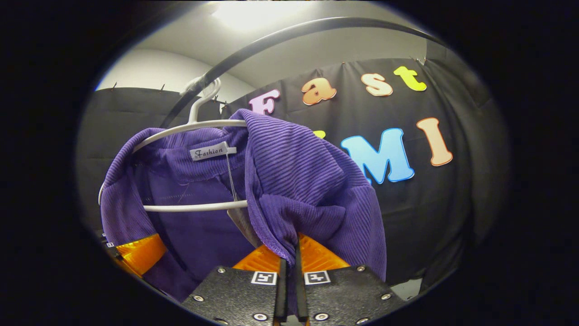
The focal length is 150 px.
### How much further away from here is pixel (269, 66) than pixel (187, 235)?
around 1793 millimetres

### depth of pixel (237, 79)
around 2244 millimetres

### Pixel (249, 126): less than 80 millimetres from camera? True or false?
false

